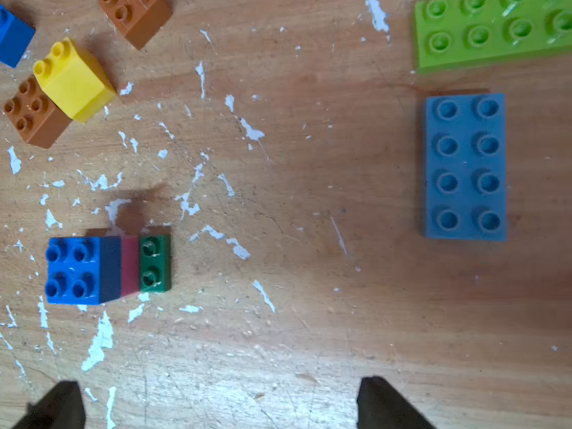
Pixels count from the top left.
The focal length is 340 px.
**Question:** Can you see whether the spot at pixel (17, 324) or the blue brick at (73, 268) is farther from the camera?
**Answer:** the spot at pixel (17, 324)

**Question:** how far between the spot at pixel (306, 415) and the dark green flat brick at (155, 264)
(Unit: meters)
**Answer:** 0.113 m

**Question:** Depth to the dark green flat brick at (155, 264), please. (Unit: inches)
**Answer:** 7.7 in

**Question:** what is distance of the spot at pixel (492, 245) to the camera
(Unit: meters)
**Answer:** 0.188 m

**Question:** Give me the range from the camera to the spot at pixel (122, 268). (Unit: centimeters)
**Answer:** 17.8 cm

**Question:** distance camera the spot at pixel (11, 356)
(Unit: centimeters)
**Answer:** 21.3 cm

